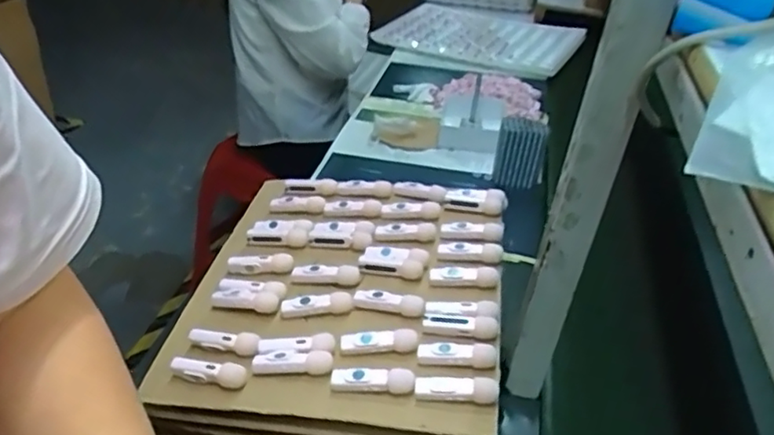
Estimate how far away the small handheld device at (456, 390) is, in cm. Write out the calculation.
Opposite edges: (414, 390), (498, 391)
Physical size ≈ 6.7 cm
Size in pixels = √((498 − 414)² + (391 − 390)²) = 84 px
Focal length ≈ 620 px
Depth = focal length × physical size / size in pixels = 620 × 6.7 / 84 = 49.5 cm
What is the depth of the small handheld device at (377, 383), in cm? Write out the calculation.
Opposite edges: (330, 380), (414, 382)
Physical size ≈ 6.8 cm
Size in pixels = √((414 − 330)² + (382 − 380)²) = 84 px
Depth = focal length × physical size / size in pixels = 620 × 6.8 / 84 = 50.2 cm
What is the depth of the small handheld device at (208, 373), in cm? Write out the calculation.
Opposite edges: (170, 367), (247, 378)
Physical size ≈ 6.5 cm
Size in pixels = √((247 − 170)² + (378 − 367)²) = 78 px
Depth = focal length × physical size / size in pixels = 620 × 6.5 / 78 = 51.7 cm
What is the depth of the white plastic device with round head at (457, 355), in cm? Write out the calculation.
Opposite edges: (416, 351), (498, 357)
Physical size ≈ 6.8 cm
Size in pixels = √((498 − 416)² + (357 − 351)²) = 82 px
Depth = focal length × physical size / size in pixels = 620 × 6.8 / 82 = 51.4 cm
